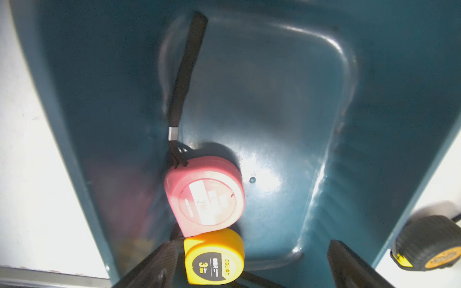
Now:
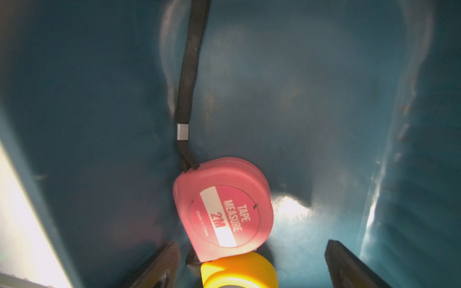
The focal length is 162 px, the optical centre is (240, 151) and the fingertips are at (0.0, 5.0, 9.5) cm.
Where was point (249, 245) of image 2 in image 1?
[225, 223]
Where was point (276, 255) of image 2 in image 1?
[244, 230]
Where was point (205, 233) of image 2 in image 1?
[191, 215]
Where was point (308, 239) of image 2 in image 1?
[268, 217]
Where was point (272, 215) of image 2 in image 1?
[244, 201]
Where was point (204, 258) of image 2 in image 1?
[188, 234]
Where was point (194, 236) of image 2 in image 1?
[181, 218]
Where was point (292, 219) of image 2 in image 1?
[258, 203]
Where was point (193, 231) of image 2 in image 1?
[180, 214]
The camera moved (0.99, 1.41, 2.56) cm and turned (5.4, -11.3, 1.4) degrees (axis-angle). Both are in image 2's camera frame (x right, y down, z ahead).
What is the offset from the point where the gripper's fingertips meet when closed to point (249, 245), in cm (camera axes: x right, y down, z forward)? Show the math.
Same point in image 1: (225, 223)
Lens distortion: small
With the camera's turn undone = (225, 223) rotated by (-5.4, 11.3, -1.4) degrees = (259, 242)
Disparity in x = 259 - 249 = 10 px
Pixels from centre = 259 - 240 = 19 px
Depth = (focal length * move right - pixels from centre * move ahead) / disparity = (162 * 0.99 - 19 * 2.56) / 10 = (160.38 - 48.64) / 10 = 111.74 / 10 = 11.2 cm
Right of the camera ~ 0.6 cm
Down from the camera ~ 6.2 cm
From the fingertips = (right, down, depth) - fingertips = (0.6, 6.2, 11.2) - (0.0, 5.0, 9.5) = (0.6, 1.2, 1.7) cm
Between the fingers? maybe
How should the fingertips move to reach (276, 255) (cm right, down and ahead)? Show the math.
Same point in image 1: (244, 230)
Lens distortion: small
With the camera's turn undone = (244, 230) rotated by (-5.4, 11.3, -1.4) degrees = (280, 252)
Disparity in x = 280 - 276 = 4 px, too small to triangulate
Estimated depth ~ 13.4 cm
Right of the camera ~ 3.0 cm
Down from the camera ~ 8.1 cm
From the fingertips = (right, down, depth) - fingertips = (3.0, 8.1, 13.4) - (0.0, 5.0, 9.5) = (3.0, 3.1, 3.9) cm
Between the fingers? no
